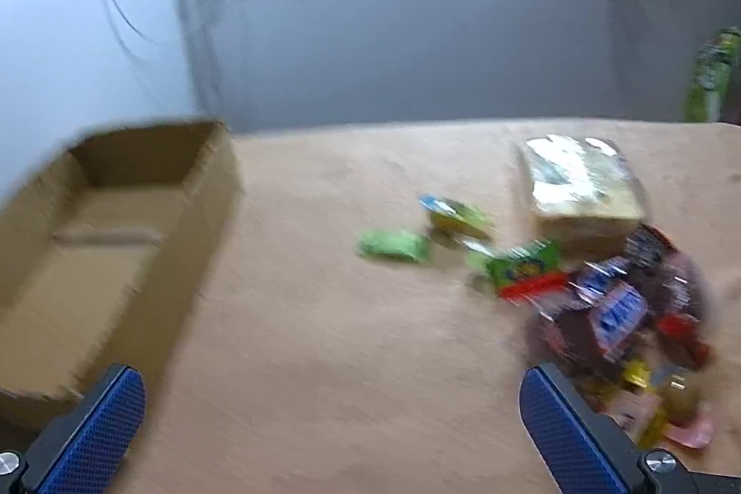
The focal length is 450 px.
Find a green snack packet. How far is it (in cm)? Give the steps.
Position in the image: (383, 244)
Endpoints: (359, 240), (430, 248)
Size in pixels = √((430 - 359)² + (248 - 240)²) = 71 px
True size ≈ 4.7 cm
Distance from the camera = focal length × true size / size in pixels = 450 × 4.7 / 71 = 29.8 cm
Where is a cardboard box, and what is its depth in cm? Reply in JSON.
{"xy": [84, 273], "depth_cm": 29.8}
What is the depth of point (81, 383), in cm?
15.3
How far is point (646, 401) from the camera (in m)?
0.15
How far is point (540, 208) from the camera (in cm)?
26.5
